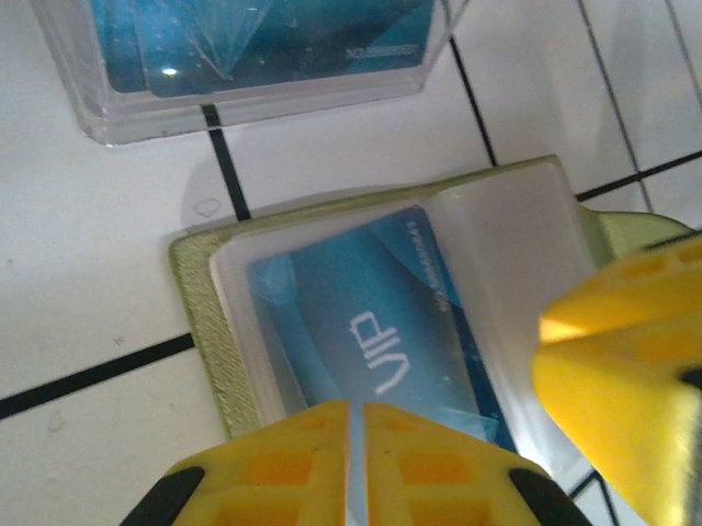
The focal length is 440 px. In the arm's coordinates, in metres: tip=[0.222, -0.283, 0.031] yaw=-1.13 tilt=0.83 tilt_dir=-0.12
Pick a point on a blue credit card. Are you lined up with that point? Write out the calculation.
Blue credit card: pixel (362, 330)
Spot straight below the gripper: (310, 412)
Offset right in the picture: about 0.009 m
Offset up in the picture: about 0.021 m
Picture right, in the arm's axes = (cos(yaw), sin(yaw)) = (cos(-1.13), sin(-1.13)) = (0.427, -0.904)
Picture up, in the arm's axes = (-sin(yaw), cos(yaw)) = (0.904, 0.427)
Move = offset right * picture right + offset up * picture up = 0.009 * (0.427, -0.904) + 0.021 * (0.904, 0.427) = (0.023, 0.001) m
New position = tip + move = (0.222, -0.283) + (0.023, 0.001) = (0.245, -0.282) m
Distance to move = sqrt(0.023^2 + 0.001^2) = 0.023 m
Lined up (within 0.02 m)? 0.023 >= 0.02, so no
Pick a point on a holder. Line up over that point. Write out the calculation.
Holder: pixel (264, 56)
Spot straight below the gripper: (310, 412)
Offset right in the picture: about -0.022 m
Offset up in the picture: about 0.088 m
Picture right, in the arm's axes = (cos(yaw), sin(yaw)) = (cos(-1.13), sin(-1.13)) = (0.427, -0.904)
Picture up, in the arm's axes = (-sin(yaw), cos(yaw)) = (0.904, 0.427)
Move = offset right * picture right + offset up * picture up = -0.022 * (0.427, -0.904) + 0.088 * (0.904, 0.427) = (0.070, 0.057) m
New position = tip + move = (0.222, -0.283) + (0.070, 0.057) = (0.292, -0.226) m
Distance to move = sqrt(0.070^2 + 0.057^2) = 0.090 m
Lined up before the move (within 0.02 m)? 0.090 >= 0.02, so no
